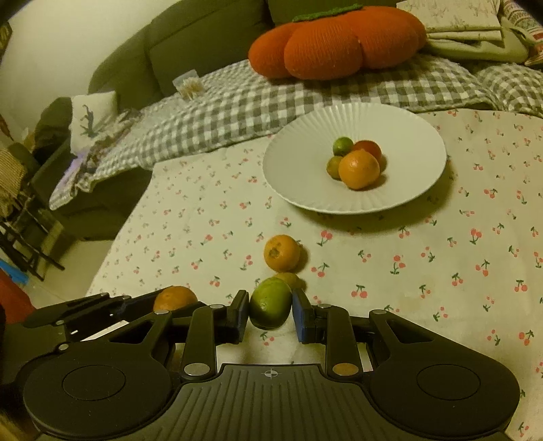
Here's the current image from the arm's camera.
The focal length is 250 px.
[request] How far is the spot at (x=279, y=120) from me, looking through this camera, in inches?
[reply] 15.5 inches.
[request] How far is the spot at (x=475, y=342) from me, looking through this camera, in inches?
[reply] 5.2 inches.
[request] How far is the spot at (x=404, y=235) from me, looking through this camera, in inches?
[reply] 8.4 inches.
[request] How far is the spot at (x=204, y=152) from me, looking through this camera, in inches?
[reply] 18.5 inches.
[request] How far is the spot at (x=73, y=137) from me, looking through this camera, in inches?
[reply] 39.7 inches.
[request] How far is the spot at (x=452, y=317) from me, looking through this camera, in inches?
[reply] 6.0 inches.
